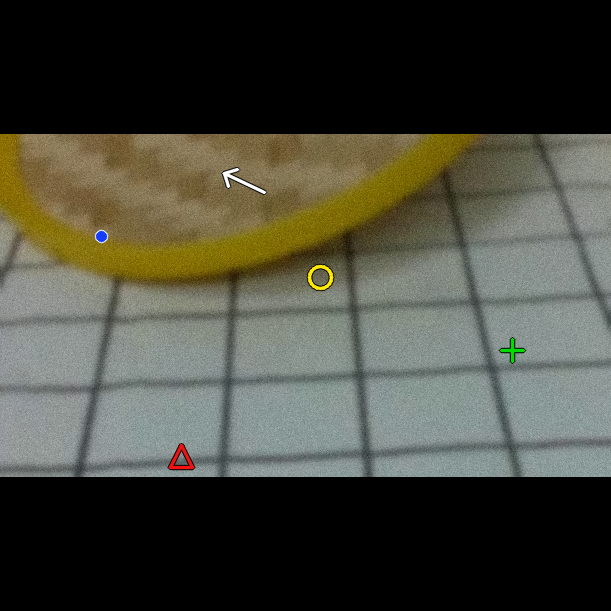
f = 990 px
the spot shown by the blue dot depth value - 39.2 cm.
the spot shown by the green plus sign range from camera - 34.8 cm.
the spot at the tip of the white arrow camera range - 41.2 cm.
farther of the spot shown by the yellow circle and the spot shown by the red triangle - The spot shown by the yellow circle.
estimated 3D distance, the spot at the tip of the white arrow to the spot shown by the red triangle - 14.3 cm.
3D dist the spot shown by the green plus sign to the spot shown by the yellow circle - 8.1 cm.
